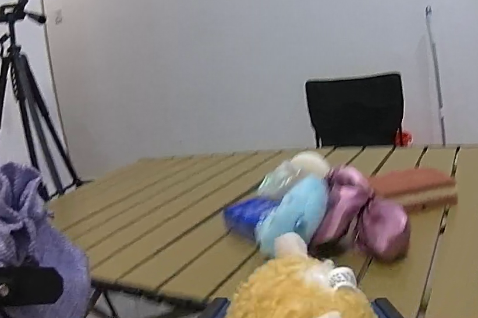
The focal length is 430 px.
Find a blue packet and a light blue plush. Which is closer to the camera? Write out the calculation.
Blue packet: pixel (243, 215), depth ≈ 46.8 cm
Light blue plush: pixel (301, 209), depth ≈ 37.9 cm
Compare the depths: 37.9 < 46.8
Closer to the camera: light blue plush
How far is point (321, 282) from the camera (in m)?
0.114
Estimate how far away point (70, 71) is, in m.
2.680
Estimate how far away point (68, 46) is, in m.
2.603
